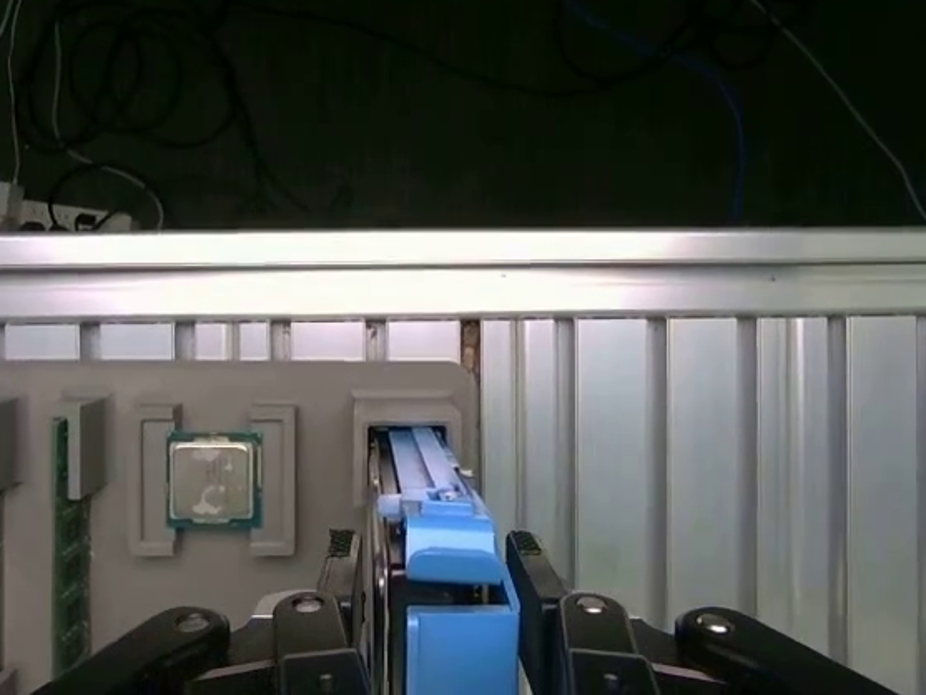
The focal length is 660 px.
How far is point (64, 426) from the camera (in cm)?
24.4
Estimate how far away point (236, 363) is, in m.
0.268
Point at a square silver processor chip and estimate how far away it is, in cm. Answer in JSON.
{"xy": [210, 469], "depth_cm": 25.3}
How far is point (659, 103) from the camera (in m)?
1.113
